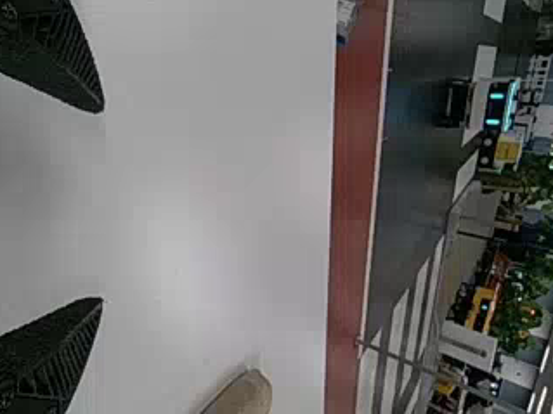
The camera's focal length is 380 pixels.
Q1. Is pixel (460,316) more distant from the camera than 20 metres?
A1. no

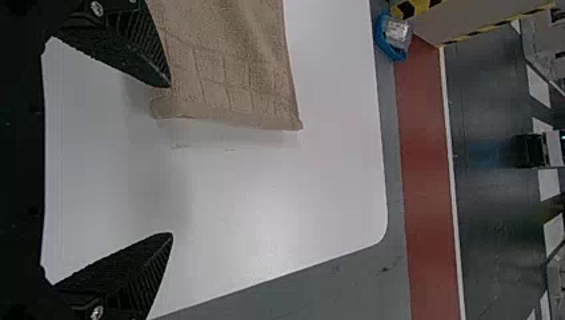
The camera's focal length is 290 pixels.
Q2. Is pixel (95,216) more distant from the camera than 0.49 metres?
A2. no

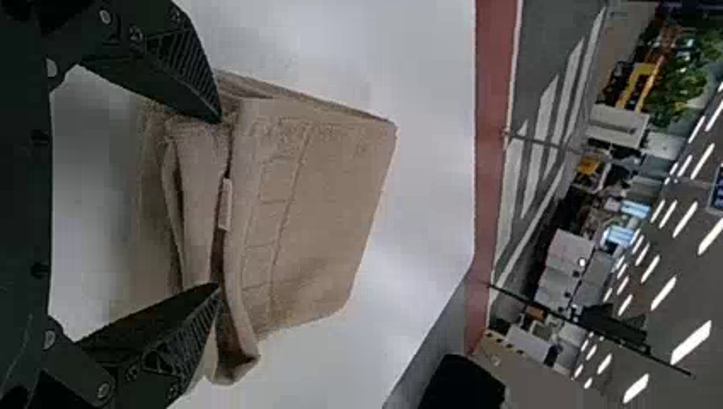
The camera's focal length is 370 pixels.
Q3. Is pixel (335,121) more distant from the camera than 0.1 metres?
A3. yes

